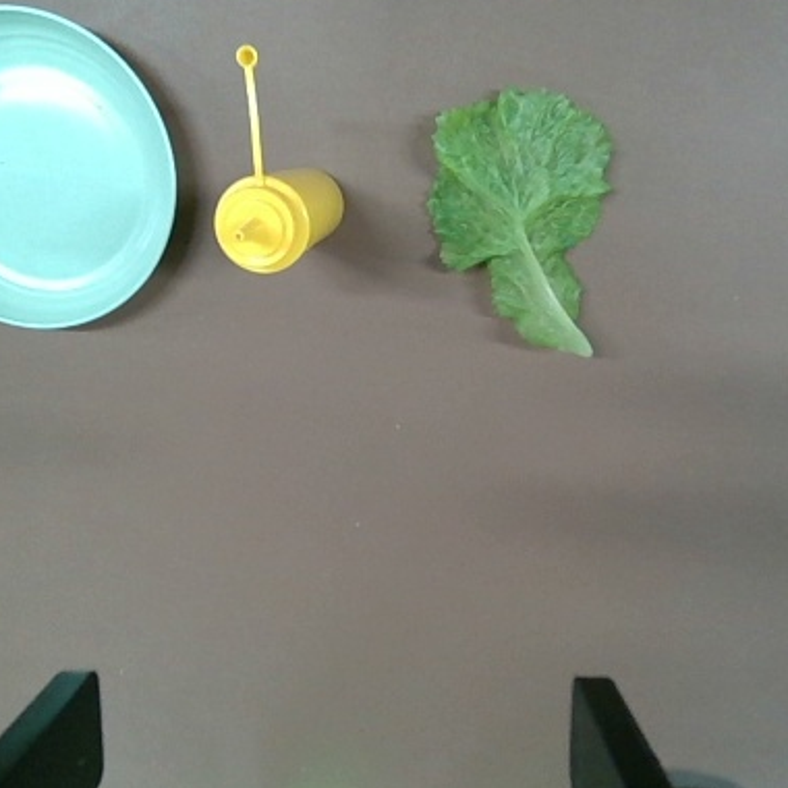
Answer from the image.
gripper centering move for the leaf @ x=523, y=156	right by 0.092 m; up by 0.173 m
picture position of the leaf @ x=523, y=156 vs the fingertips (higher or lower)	higher
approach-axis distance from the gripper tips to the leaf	0.354 m
